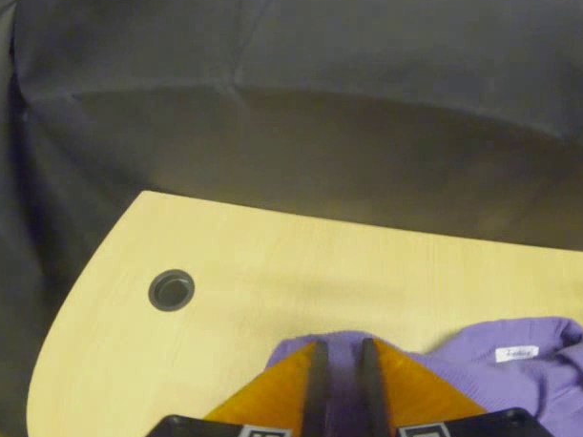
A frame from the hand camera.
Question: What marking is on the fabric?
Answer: It has a small white label with dark writing.

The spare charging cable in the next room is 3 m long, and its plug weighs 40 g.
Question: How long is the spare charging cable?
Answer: 3 m

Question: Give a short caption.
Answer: Gripper over purple fabric on a table

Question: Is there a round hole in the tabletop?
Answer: Yes, there is.

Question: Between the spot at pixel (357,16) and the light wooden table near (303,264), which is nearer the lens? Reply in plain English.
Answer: The spot at pixel (357,16), I think.

